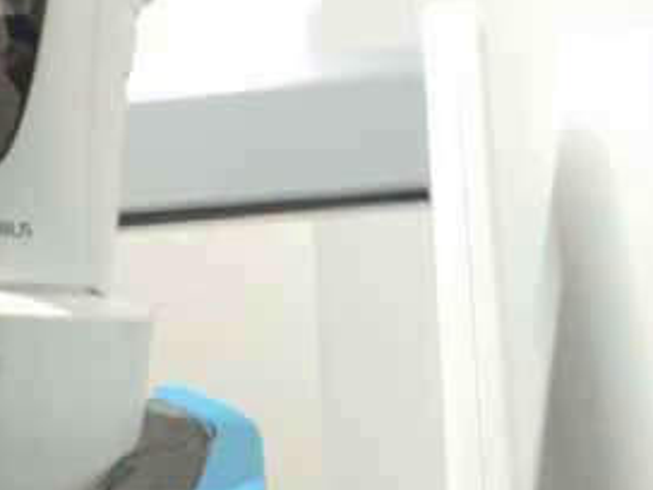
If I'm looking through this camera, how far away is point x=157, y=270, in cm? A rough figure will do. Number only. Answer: 119
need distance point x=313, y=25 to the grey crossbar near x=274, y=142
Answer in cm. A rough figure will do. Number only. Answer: 28
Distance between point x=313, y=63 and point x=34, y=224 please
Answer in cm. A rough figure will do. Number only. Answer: 24
